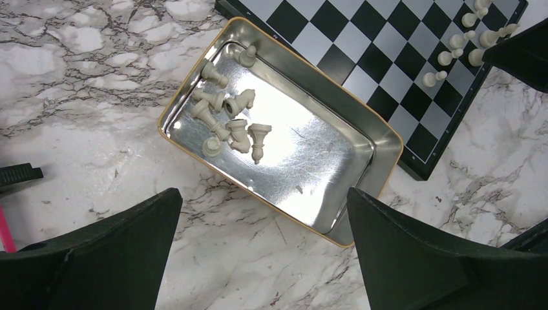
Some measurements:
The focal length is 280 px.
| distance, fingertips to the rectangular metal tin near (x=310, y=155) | 14 cm |
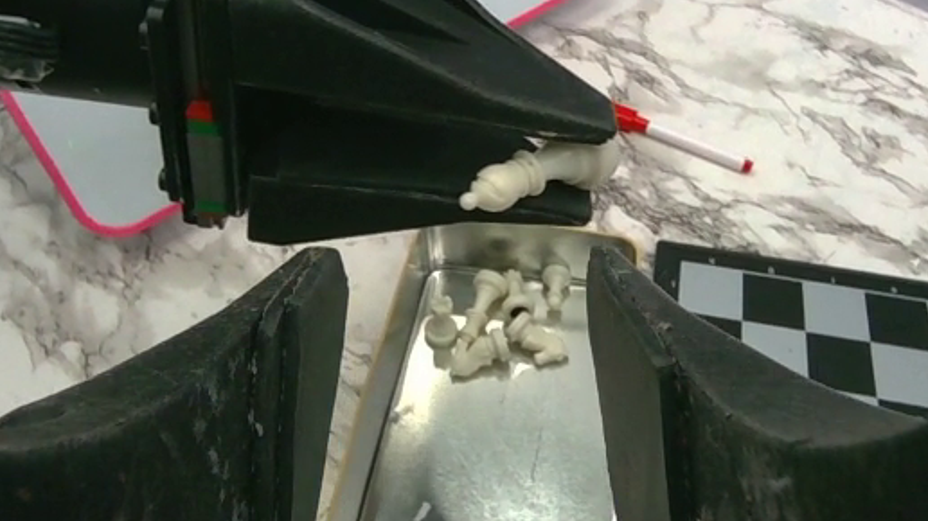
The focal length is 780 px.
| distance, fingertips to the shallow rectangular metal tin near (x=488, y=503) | 24 cm |
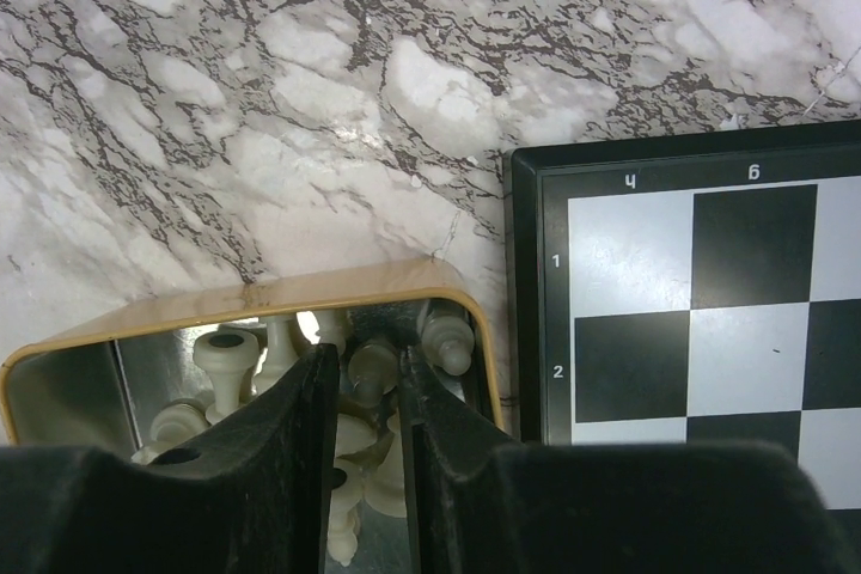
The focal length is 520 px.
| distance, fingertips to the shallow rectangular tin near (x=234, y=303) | 4 cm |
